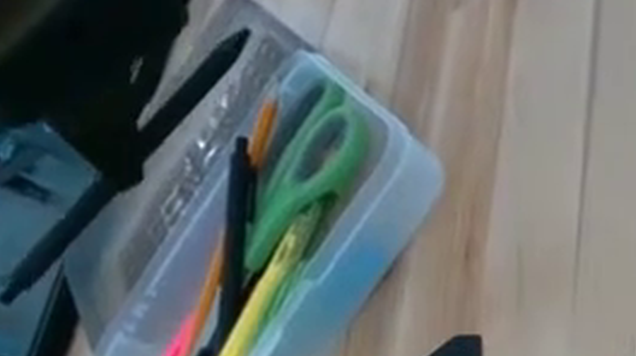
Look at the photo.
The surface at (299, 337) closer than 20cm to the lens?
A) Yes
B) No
B)
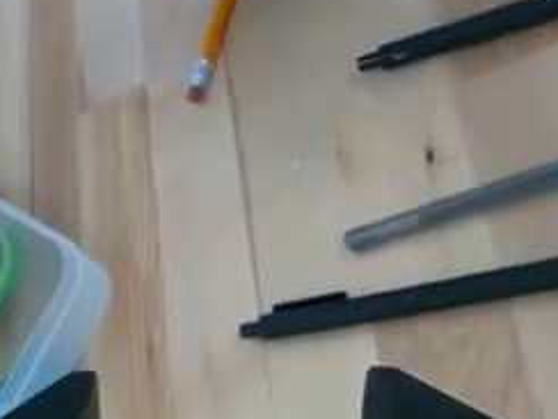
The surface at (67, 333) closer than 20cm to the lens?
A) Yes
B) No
B)
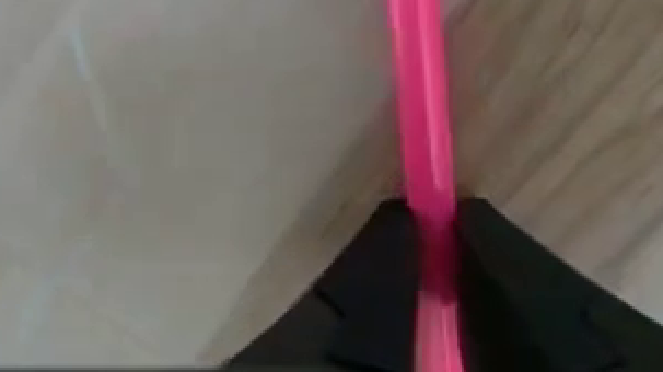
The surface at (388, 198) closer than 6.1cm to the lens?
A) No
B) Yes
A)
